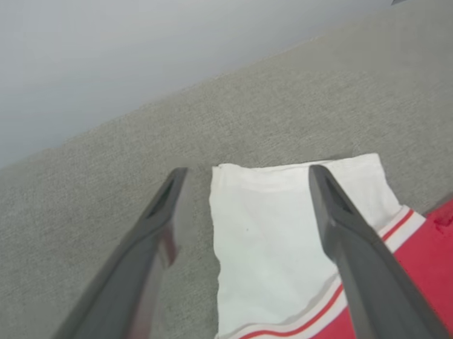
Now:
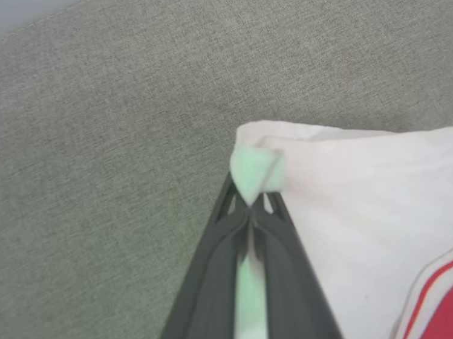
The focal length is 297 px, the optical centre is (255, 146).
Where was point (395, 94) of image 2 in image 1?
[330, 144]
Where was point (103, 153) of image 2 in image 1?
[153, 187]
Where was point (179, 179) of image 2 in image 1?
[198, 200]
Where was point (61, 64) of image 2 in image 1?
[131, 140]
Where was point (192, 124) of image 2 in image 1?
[206, 168]
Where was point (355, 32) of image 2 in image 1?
[303, 111]
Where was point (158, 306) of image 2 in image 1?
[183, 281]
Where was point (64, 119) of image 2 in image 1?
[132, 169]
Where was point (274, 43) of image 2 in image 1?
[253, 120]
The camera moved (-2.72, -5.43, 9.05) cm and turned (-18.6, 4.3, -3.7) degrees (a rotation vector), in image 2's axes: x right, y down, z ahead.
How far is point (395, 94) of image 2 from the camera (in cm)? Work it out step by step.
In image 1: (330, 144)
Lens distortion: small
Without the rotation = (330, 144) rotated by (18.6, -4.3, 3.7) degrees = (313, 49)
Shift in x = 313 - 395 = -82 px
Pixels from centre = 313 - 255 = 58 px
Depth = (focal length × move right - pixels from centre × move ahead) / shift = (297 × (-2.72) - 58 × 9.05) / (-82) = (-807.84 - 524.9) / (-82) = -1332.74 / (-82) = 16.3 cm
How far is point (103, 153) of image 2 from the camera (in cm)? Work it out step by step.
In image 1: (153, 187)
Lens distortion: small
Without the rotation = (153, 187) rotated by (18.6, -4.3, 3.7) degrees = (126, 82)
Shift in y = 82 - 153 = -71 px
Pixels from centre = 82 - 146 = -64 px
Depth = (focal length × move down - pixels from centre × move ahead) / shift = (297 × (-5.43) - (-64) × 9.05) / (-71) = (-1612.71 - (-579.2)) / (-71) = -1033.51 / (-71) = 14.6 cm
